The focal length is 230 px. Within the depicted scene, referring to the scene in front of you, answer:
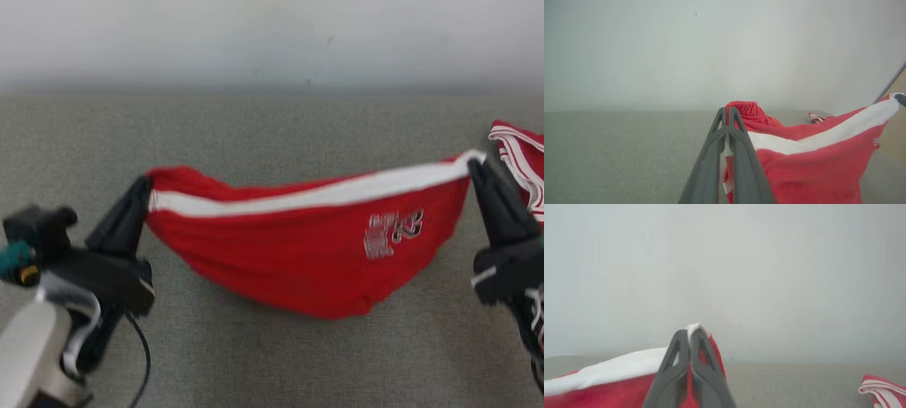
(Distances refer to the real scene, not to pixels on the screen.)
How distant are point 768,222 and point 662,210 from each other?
8.87 inches

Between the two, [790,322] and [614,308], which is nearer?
[790,322]

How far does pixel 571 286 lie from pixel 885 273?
753 mm

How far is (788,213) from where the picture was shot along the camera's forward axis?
45.1 cm

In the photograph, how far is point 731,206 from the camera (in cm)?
46.8

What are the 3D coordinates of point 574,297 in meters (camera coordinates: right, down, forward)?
(-0.445, -0.029, 0.635)

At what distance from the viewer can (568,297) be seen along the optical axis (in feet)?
2.104

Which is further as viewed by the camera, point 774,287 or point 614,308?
point 614,308

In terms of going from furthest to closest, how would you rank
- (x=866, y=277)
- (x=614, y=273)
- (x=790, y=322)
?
(x=614, y=273)
(x=790, y=322)
(x=866, y=277)

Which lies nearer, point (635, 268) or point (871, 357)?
point (871, 357)

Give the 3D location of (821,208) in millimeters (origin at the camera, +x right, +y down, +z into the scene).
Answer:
(168, -170, 437)

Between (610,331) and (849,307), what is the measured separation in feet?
2.012

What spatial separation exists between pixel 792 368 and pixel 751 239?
0.260m

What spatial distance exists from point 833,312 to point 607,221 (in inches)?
21.55

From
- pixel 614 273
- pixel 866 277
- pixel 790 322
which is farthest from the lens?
pixel 614 273

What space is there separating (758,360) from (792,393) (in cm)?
23.4

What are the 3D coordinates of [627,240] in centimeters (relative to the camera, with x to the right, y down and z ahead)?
(-23.4, -15.9, 54.2)

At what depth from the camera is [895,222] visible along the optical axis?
0.418 meters

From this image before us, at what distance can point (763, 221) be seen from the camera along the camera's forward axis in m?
0.465

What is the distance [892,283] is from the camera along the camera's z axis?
448 millimetres

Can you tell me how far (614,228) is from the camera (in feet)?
1.773

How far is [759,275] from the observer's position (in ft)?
1.636

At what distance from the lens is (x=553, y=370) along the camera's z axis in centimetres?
50.1
